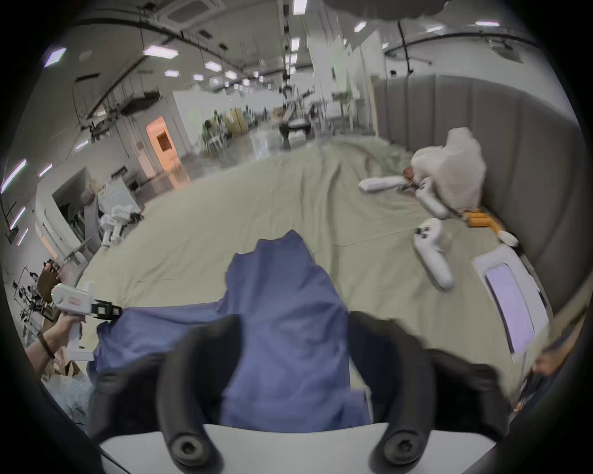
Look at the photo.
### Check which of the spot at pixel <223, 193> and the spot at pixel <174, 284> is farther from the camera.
The spot at pixel <223, 193>.

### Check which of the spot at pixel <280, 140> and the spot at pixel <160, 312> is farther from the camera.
The spot at pixel <280, 140>.

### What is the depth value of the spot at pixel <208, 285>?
12.6 inches.

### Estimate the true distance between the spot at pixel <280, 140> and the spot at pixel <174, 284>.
156.0 inches.

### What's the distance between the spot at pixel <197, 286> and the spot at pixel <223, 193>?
17.2 inches.

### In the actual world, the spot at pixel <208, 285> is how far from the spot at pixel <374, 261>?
12.7 inches.

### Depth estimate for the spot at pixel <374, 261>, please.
11.3 inches.

